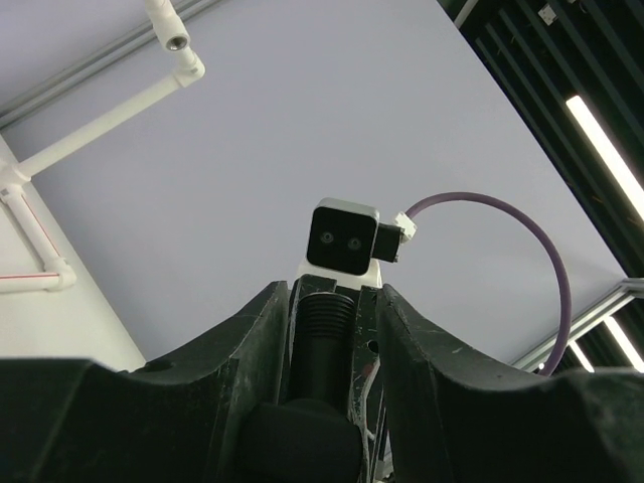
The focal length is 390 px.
1. Between pixel x=212, y=233 and pixel x=628, y=155, which is nearer the lens? Tell me briefly.
Pixel x=212, y=233, I think.
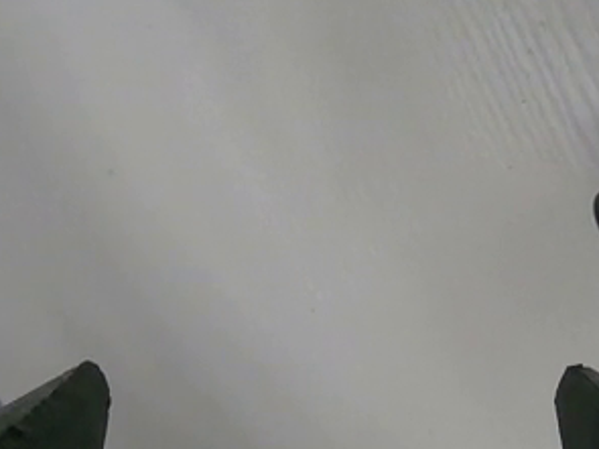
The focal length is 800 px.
2. Between pixel x=45, y=326 and pixel x=354, y=80, which is nearer the lens? Tell me briefly.
Pixel x=354, y=80, I think.
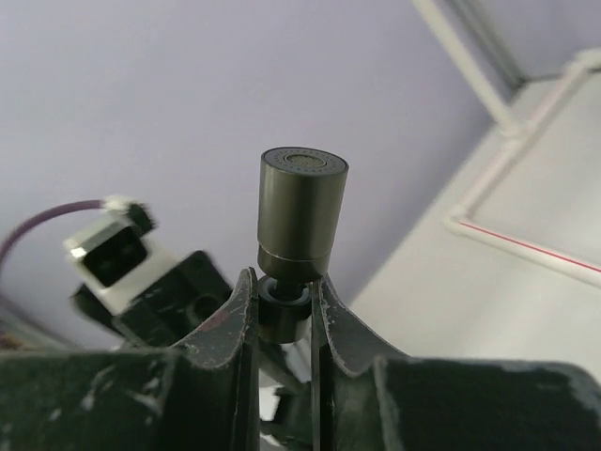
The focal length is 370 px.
3. Between pixel x=300, y=98 and the cylinder at x=300, y=212, which is nearer the lens? Tell me briefly.
The cylinder at x=300, y=212, I think.
